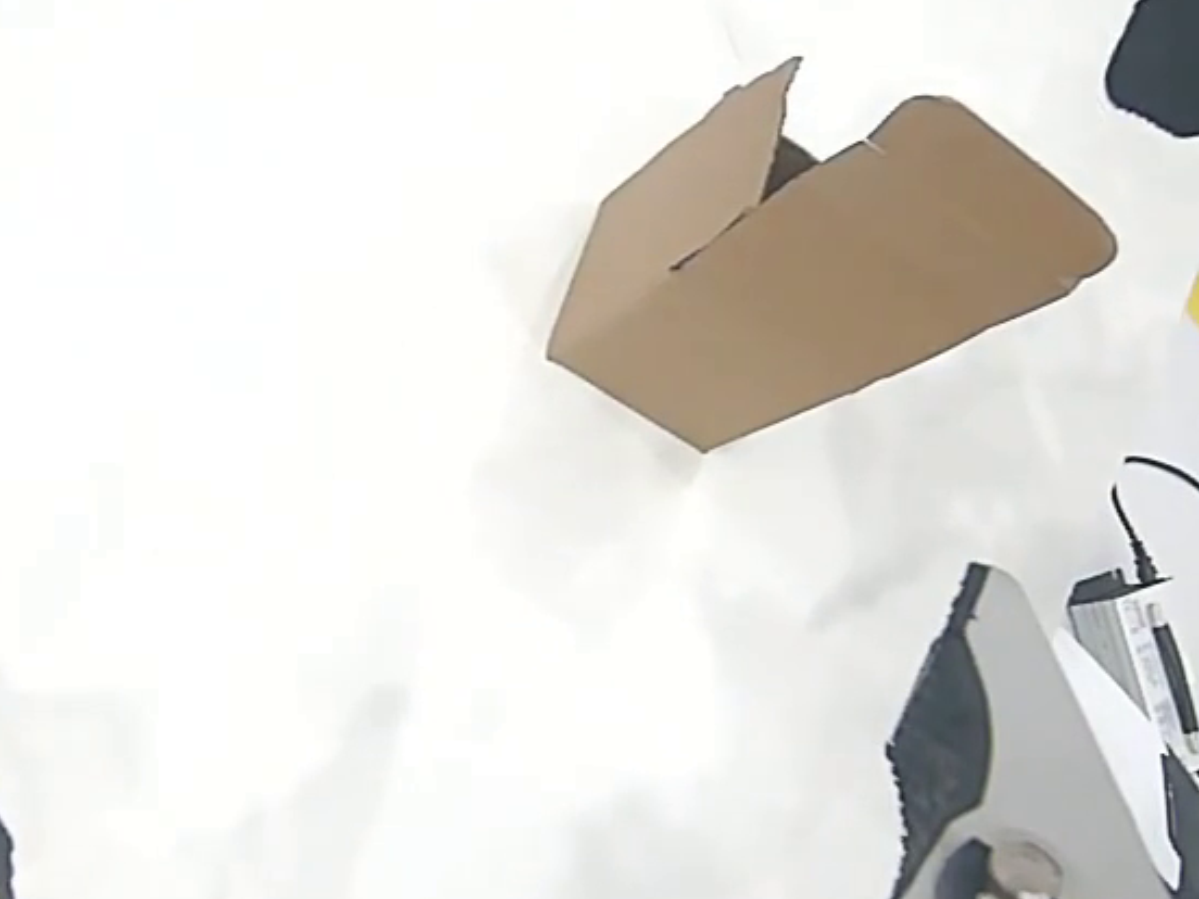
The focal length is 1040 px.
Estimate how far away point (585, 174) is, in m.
0.424
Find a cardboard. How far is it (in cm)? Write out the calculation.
Position in the image: (741, 287)
Endpoints: (734, 90), (871, 383)
Size in the image = sqrt((871 - 734)**2 + (383 - 90)**2) = 323 px
Physical size ~ 10.8 cm
Depth = focal length * physical size / size in the image = 1040 * 10.8 / 323 = 34.8 cm
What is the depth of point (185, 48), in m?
0.357
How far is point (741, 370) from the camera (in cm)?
36.7
